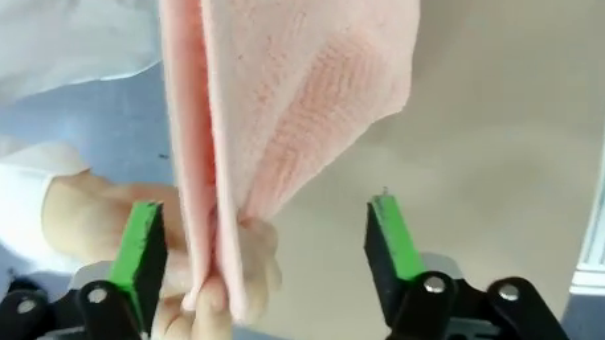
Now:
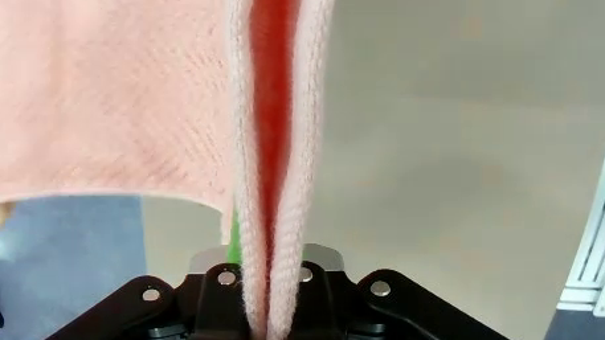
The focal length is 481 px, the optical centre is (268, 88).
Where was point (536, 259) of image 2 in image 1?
[546, 238]
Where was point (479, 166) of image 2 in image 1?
[482, 146]
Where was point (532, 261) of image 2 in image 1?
[542, 240]
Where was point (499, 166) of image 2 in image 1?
[501, 145]
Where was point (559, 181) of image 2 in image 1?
[561, 159]
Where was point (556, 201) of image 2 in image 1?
[561, 179]
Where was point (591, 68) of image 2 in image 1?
[583, 46]
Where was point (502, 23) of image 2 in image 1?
[492, 8]
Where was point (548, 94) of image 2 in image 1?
[543, 74]
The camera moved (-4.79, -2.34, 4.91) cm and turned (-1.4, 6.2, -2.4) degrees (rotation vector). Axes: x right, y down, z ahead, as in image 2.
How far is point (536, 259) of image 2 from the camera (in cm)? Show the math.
Same point in image 1: (546, 238)
Lens distortion: too large to triangulate
Estimated depth ≈ 50.7 cm
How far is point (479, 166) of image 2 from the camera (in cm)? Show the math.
Same point in image 1: (482, 146)
Lens distortion: too large to triangulate
Estimated depth ≈ 50.8 cm
